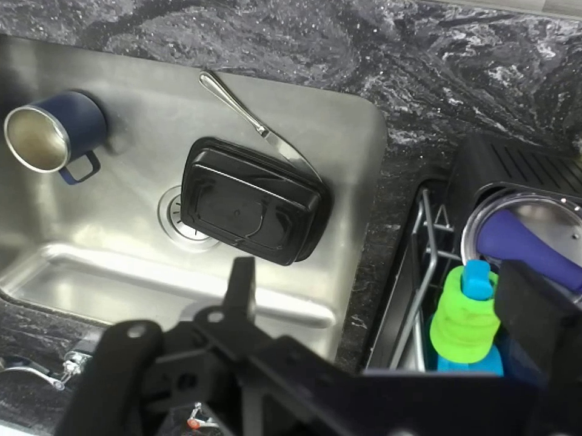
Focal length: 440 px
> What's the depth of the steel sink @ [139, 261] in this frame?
78.0 cm
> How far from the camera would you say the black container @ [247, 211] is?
64.7 cm
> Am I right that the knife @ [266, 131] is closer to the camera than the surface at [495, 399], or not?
no
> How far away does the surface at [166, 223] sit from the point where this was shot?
72.7 cm
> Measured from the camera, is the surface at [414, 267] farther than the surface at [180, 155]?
no
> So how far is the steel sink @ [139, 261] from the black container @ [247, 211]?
25.6 cm
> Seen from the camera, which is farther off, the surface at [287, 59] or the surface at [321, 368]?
the surface at [287, 59]
